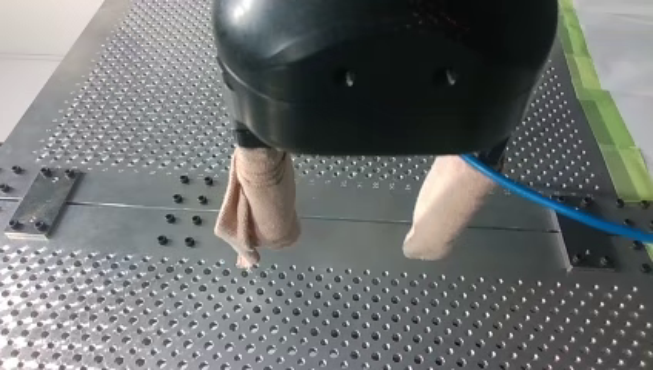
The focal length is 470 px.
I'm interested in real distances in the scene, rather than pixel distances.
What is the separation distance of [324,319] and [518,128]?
1.259ft

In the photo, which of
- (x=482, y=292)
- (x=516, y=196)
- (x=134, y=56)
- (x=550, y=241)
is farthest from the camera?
(x=134, y=56)

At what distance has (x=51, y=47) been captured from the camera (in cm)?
173.3

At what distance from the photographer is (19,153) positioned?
60.4cm

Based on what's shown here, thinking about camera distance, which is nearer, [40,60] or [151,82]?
[151,82]

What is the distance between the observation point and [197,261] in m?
0.51

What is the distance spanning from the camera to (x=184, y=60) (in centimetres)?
73.4

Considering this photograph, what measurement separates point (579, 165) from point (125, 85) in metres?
0.64

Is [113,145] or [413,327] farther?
[113,145]

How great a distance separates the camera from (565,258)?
51.1 centimetres

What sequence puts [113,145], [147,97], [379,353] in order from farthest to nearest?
[147,97] → [113,145] → [379,353]

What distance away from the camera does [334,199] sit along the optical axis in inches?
22.19

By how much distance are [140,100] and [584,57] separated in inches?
26.99

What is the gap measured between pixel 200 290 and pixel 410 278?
22.1 cm

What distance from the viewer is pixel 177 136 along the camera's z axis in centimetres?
63.0

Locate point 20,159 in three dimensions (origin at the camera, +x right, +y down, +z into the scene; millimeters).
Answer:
(-397, -51, 598)

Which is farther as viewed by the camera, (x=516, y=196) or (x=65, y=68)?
(x=65, y=68)

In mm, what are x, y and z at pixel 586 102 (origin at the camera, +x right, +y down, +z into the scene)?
(367, -140, 679)

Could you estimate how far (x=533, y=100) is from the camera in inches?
26.79

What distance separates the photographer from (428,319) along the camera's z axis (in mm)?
468

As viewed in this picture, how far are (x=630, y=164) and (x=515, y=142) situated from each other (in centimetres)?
14.4

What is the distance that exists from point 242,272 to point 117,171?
224mm

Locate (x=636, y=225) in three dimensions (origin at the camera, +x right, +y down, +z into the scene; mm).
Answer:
(352, 30, 542)
